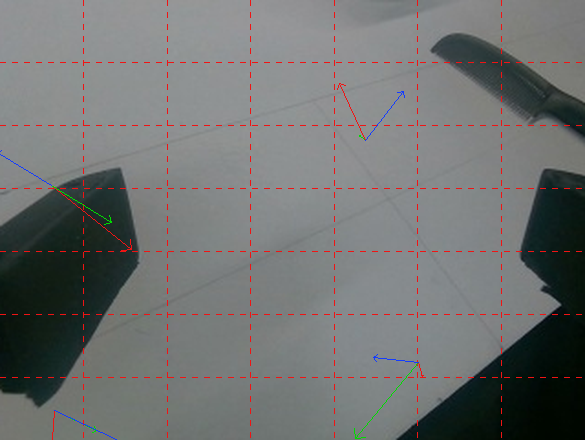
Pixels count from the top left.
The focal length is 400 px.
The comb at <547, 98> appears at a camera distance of 32.2 centimetres.
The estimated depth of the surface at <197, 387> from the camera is 17.8 centimetres.
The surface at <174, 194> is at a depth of 22.6 centimetres.
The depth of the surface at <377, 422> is 18.4 centimetres.
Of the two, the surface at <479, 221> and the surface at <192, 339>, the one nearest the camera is the surface at <192, 339>.
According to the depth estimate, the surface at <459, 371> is 20.3 centimetres from the camera.
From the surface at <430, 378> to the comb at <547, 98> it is 26.2 centimetres.
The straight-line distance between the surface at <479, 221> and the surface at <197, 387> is 19.8 centimetres.
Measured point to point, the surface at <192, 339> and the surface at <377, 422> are 9.5 centimetres apart.
